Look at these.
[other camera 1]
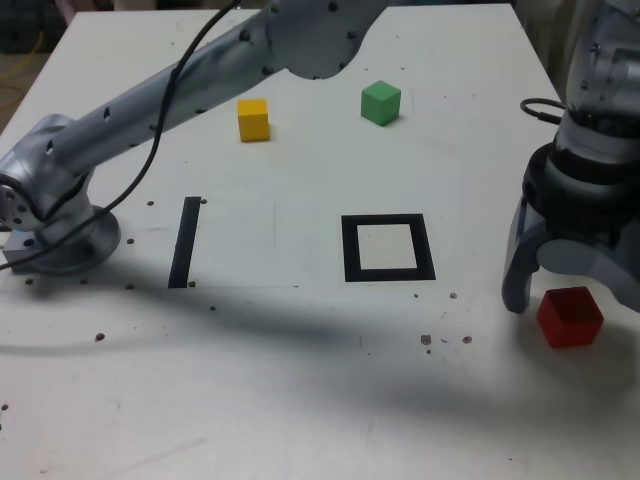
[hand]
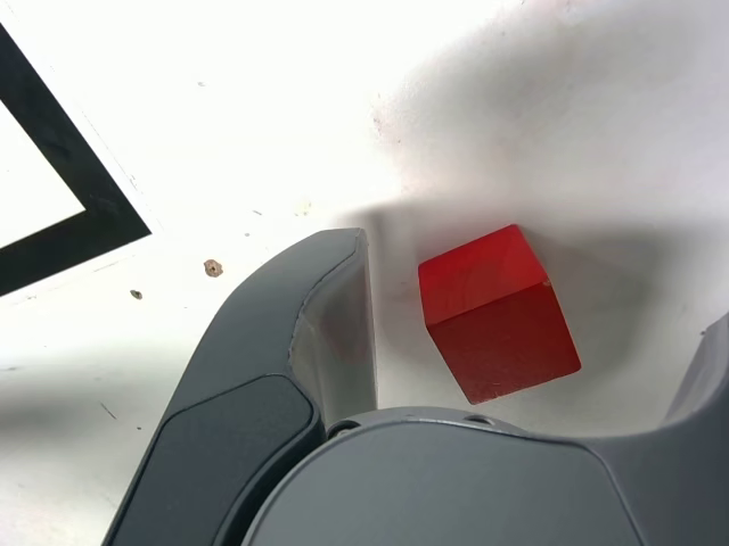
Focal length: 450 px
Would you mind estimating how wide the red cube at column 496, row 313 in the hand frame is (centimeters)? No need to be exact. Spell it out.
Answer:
four centimetres
